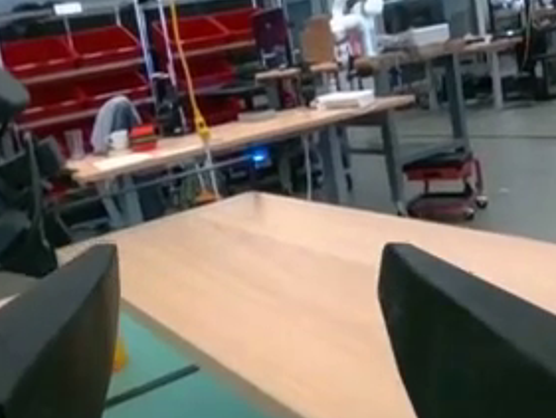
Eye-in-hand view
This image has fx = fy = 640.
I'd like the distance from the camera to the spot at pixel (149, 155). (in centimetres) Answer in JSON.
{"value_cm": 266}
I'd like the distance from the camera to the spot at pixel (374, 24). (in centimetres) Answer in JSON.
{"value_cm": 353}
I'd like the distance from the camera to the spot at pixel (432, 187). (in centimetres) Answer in JSON.
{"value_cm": 397}
I'd like the distance from the camera to the spot at pixel (289, 365). (in centimetres) Answer in JSON.
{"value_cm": 27}
I'd like the distance from the camera to the spot at pixel (369, 203). (in centimetres) Answer in JSON.
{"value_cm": 386}
I'd like the distance from the camera to the spot at pixel (436, 399). (in centimetres) Answer in JSON.
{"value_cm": 9}
